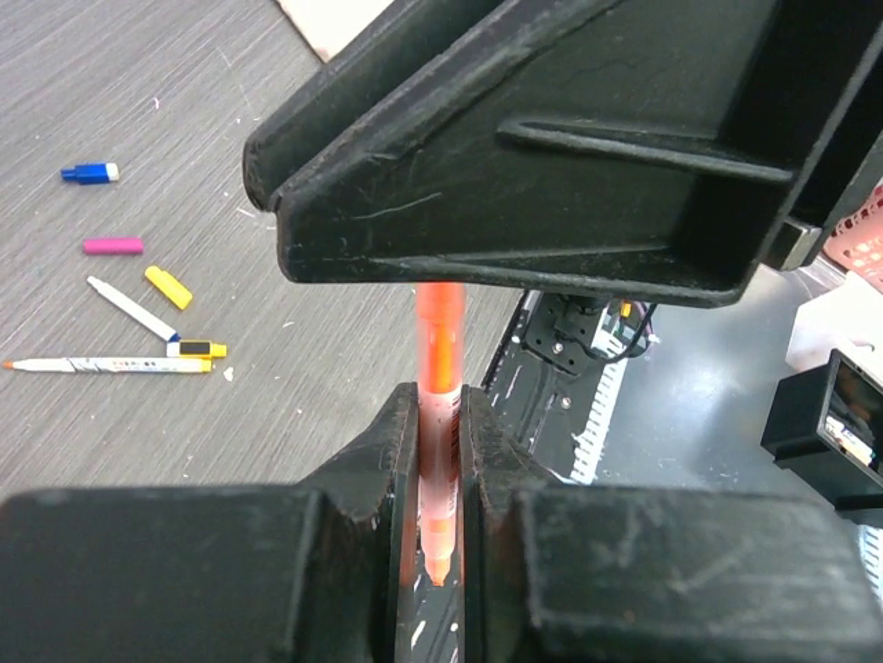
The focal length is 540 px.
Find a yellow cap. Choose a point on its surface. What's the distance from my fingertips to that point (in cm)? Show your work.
Where the fingertips would meet: pixel (434, 395), depth ≈ 14.9 cm
Yellow cap: pixel (167, 283), depth ≈ 43.3 cm
Ahead = object depth - fingertip depth = 43.3 - 14.9 = 28.4 cm
Right of the fingertips ≈ -21.9 cm
Down from the fingertips ≈ -5.7 cm
Straight-line distance = √(ahead² + right² + down²) = √(28.4² + (-21.9)² + (-5.7)²) = 36.3 cm
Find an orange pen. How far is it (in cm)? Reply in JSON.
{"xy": [439, 300], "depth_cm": 10.5}
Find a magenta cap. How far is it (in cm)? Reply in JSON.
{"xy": [102, 245], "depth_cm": 42.6}
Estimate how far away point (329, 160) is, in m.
0.075
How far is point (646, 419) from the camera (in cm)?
56.2
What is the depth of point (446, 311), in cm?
10.6
